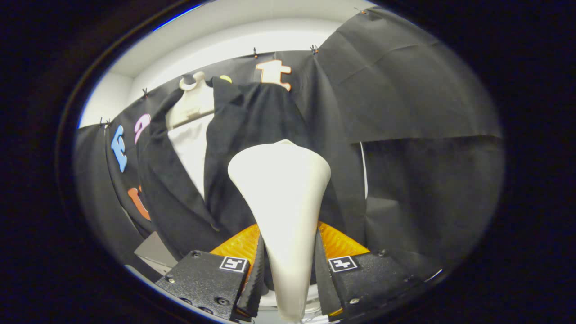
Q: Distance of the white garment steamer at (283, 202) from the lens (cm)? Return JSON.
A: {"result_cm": 10.1}
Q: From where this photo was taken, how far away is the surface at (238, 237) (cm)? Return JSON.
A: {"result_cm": 9.7}
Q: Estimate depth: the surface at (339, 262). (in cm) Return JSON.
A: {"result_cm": 6.1}
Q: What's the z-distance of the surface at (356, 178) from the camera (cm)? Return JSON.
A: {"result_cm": 70.8}
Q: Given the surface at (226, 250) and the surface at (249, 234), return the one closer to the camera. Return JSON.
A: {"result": "surface at (226, 250)"}
